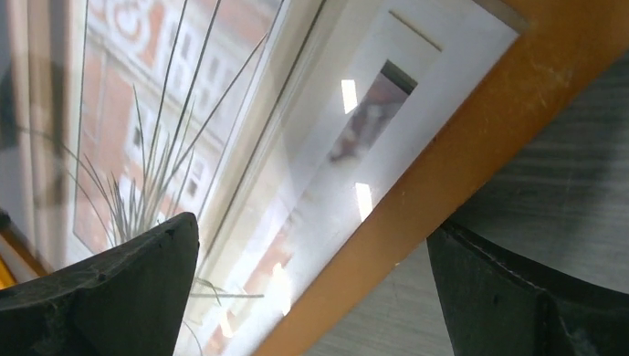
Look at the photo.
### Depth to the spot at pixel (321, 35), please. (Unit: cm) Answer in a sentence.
The distance between the lens and the spot at pixel (321, 35) is 14.1 centimetres.

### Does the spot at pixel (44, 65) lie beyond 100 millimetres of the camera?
yes

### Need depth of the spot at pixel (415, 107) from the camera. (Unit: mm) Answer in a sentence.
The spot at pixel (415, 107) has a depth from the camera of 134 millimetres.

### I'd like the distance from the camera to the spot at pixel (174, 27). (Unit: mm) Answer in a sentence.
Seen from the camera, the spot at pixel (174, 27) lies at a depth of 176 millimetres.

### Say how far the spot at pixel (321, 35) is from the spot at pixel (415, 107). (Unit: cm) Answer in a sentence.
The Euclidean distance from the spot at pixel (321, 35) to the spot at pixel (415, 107) measures 4.2 centimetres.

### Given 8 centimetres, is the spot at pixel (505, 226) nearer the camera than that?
no

